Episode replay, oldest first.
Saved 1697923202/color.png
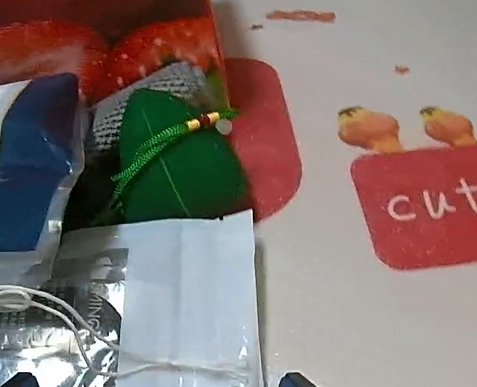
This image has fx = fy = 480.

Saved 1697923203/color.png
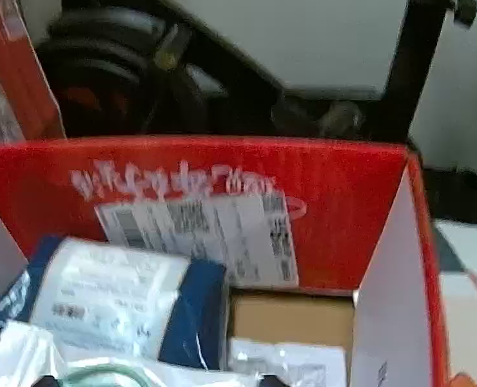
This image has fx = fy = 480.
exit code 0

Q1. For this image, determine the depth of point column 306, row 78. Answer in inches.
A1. 42

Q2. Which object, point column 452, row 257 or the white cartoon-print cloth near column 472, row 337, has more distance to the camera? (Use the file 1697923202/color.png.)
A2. point column 452, row 257

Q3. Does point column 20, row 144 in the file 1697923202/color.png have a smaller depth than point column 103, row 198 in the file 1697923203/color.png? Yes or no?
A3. Yes

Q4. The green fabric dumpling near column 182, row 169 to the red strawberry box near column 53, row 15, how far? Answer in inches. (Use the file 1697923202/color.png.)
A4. 5

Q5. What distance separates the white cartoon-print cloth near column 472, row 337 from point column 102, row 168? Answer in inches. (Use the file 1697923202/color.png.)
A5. 8

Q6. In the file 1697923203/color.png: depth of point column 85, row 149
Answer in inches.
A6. 11

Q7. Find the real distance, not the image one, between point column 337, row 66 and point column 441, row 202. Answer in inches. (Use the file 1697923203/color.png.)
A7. 15

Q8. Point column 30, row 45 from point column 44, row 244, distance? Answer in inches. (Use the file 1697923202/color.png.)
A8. 6

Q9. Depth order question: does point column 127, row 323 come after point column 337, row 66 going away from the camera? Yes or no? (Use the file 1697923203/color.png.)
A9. No

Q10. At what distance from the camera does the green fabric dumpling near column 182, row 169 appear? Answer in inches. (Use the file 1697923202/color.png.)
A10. 8

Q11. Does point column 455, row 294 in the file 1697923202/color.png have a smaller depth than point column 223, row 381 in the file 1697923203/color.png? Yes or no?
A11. Yes

